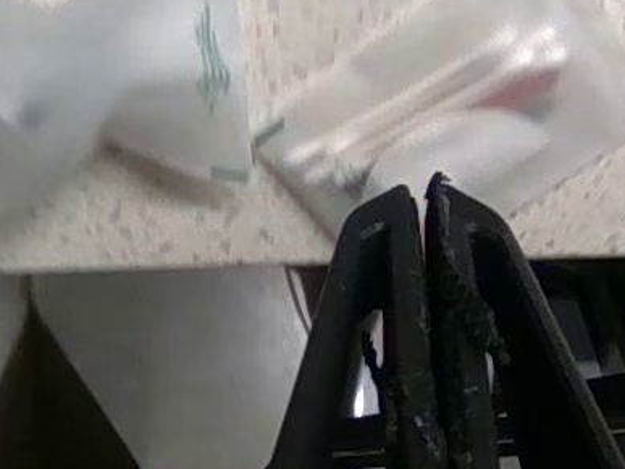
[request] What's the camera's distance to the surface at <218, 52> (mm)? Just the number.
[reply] 261
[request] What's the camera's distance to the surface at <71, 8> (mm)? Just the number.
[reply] 257
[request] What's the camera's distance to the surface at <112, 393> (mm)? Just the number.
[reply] 1339
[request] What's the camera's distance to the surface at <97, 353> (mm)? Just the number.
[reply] 1305
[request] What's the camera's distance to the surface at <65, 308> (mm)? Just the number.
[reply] 1288
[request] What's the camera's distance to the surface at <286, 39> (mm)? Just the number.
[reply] 281
